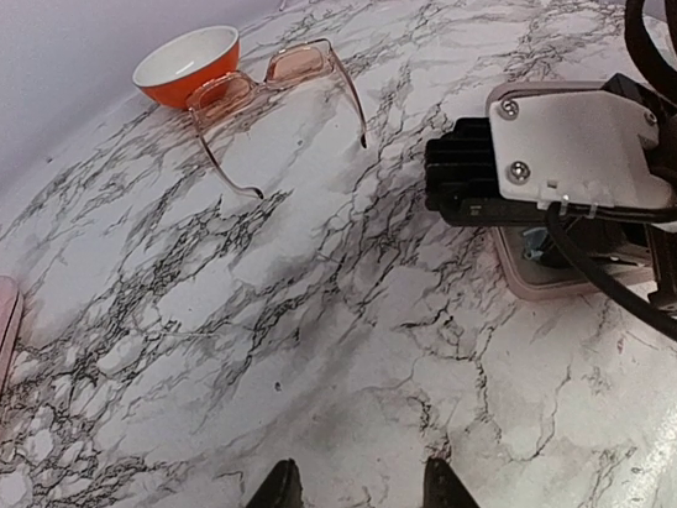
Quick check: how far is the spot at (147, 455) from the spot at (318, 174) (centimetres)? about 22.2 centimetres
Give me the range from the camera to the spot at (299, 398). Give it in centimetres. about 21.1 centimetres
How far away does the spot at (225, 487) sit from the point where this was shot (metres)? about 0.188 metres
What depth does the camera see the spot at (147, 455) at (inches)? about 8.0 inches
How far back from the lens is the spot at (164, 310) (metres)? about 0.260 metres
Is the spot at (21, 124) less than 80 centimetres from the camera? yes
